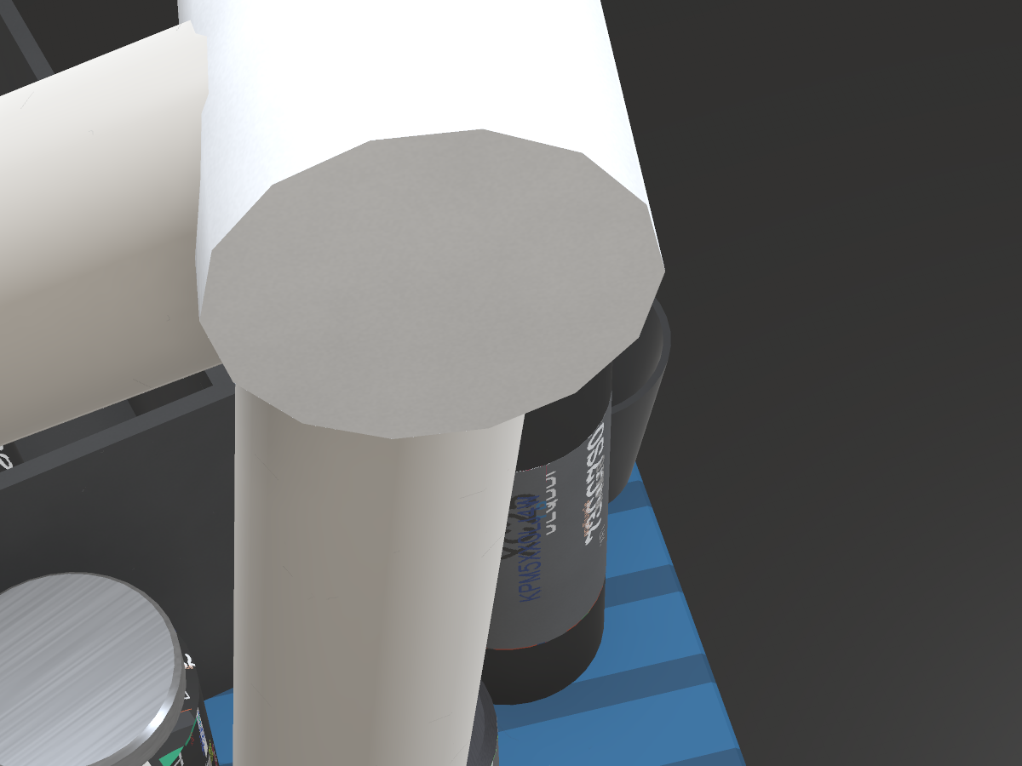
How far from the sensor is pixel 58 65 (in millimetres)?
2443

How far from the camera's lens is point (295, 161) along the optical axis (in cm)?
30.9

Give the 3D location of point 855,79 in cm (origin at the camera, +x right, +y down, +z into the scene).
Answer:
(36.8, -32.4, 241.3)

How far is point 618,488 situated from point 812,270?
1.369 metres

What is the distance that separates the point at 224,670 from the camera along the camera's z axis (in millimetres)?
852

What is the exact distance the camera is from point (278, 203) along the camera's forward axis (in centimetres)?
31.1

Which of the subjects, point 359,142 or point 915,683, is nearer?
point 359,142

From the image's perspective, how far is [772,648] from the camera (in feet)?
6.481

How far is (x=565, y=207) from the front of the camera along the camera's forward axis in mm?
320

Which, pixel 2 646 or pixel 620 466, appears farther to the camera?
pixel 620 466

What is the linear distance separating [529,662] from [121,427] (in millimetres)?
192

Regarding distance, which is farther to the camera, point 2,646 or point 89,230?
point 2,646

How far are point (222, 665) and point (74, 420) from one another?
0.149m

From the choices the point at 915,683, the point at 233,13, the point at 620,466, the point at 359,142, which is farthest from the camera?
the point at 915,683

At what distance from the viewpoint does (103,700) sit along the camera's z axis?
697mm

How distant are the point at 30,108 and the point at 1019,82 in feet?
7.114

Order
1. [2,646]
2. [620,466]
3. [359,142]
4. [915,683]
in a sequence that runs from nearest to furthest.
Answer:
[359,142], [2,646], [620,466], [915,683]

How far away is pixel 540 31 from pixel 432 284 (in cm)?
4.0

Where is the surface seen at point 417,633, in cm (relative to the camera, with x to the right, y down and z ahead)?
(-1.8, 4.7, 42.4)

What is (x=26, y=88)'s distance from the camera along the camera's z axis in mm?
355

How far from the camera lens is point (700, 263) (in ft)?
7.396

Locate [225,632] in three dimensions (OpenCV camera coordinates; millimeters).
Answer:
(-106, 92, 834)

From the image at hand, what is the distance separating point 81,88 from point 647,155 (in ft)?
6.640
